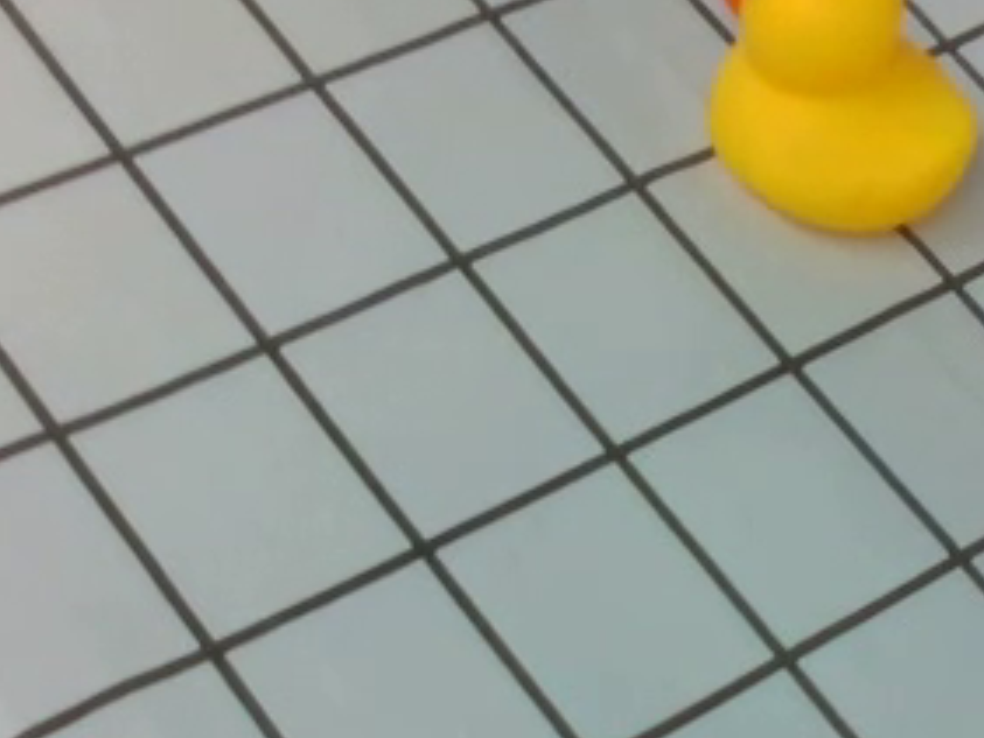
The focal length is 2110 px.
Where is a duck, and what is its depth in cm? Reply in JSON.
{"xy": [838, 117], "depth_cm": 37.9}
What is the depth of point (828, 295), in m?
0.386
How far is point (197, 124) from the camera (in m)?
0.379
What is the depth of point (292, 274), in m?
0.367
